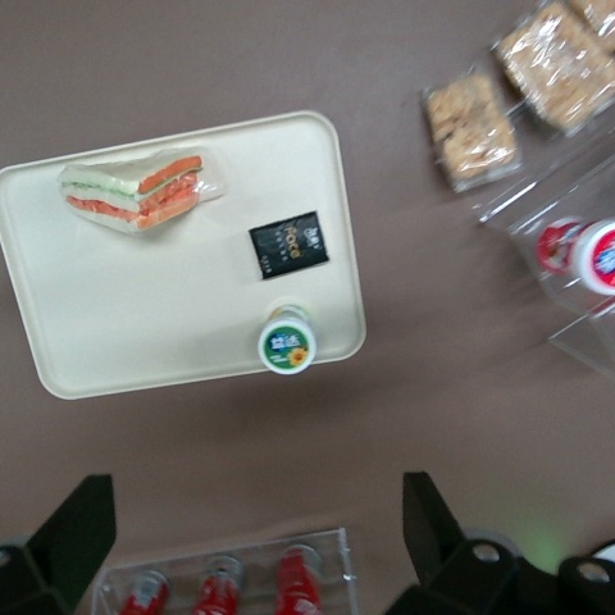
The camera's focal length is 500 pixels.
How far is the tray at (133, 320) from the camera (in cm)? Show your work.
True size ≈ 38.5 cm
Edges: (15, 293), (351, 232)
Apparent size = √((351 − 15)² + (293 − 232)²) = 341 px
Depth = focal length × true size ÷ apparent size = 500 × 38.5 ÷ 341 = 56.5 cm
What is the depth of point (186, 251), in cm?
54.2
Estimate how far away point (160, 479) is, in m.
0.604
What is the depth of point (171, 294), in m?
0.553
